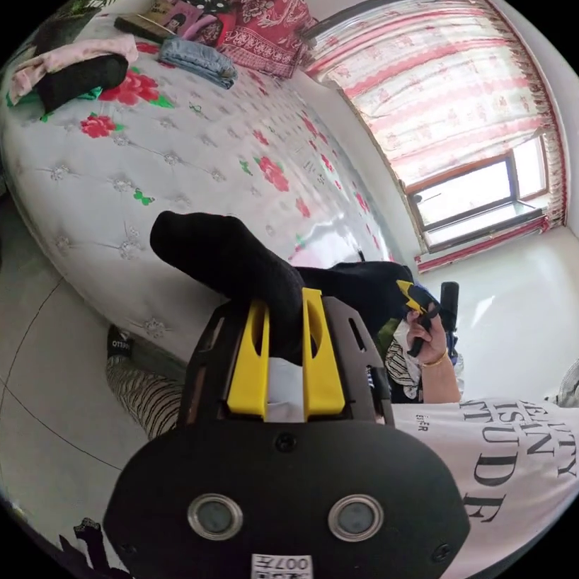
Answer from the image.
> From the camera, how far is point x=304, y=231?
That's 0.616 m.
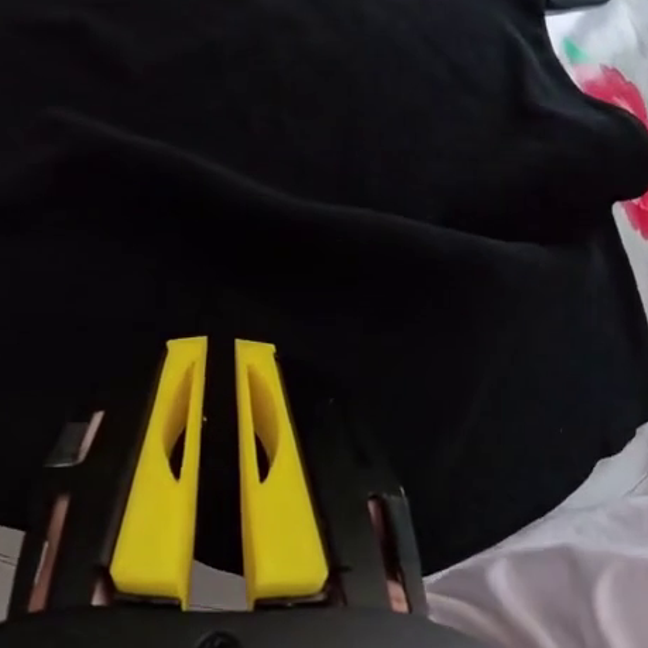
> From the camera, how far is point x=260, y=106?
That's 0.178 m.
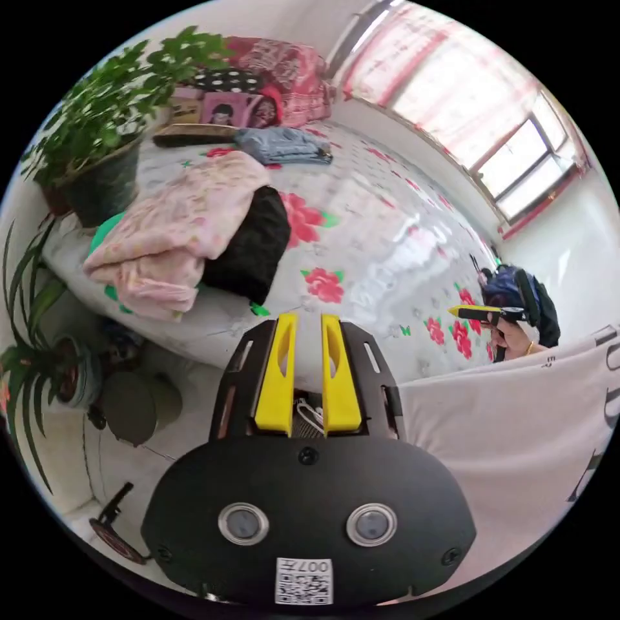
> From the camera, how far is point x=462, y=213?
That's 1.376 m.
